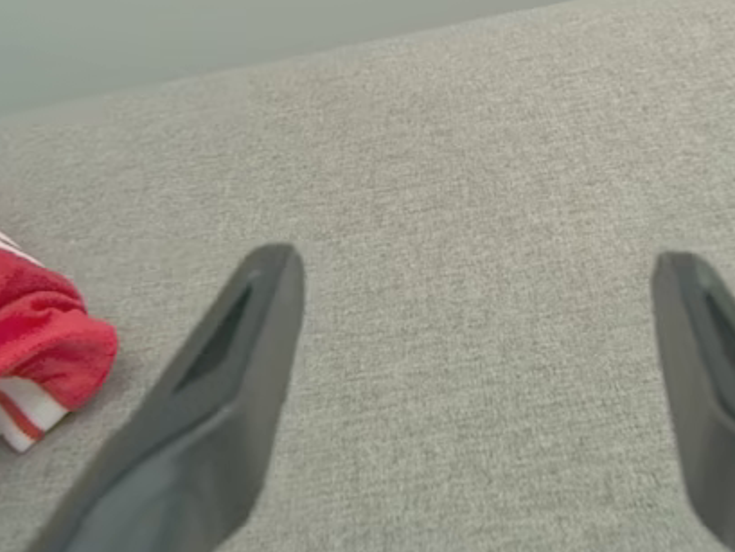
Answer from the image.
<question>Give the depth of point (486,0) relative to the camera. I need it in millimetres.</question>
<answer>about 610 millimetres</answer>
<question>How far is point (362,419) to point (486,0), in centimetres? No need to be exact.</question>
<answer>about 46 centimetres</answer>
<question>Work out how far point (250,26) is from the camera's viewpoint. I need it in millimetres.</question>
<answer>about 637 millimetres</answer>
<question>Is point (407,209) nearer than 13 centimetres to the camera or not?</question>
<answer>no</answer>
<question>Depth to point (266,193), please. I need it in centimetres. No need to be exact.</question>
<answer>about 31 centimetres</answer>
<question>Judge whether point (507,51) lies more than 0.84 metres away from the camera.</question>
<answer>no</answer>
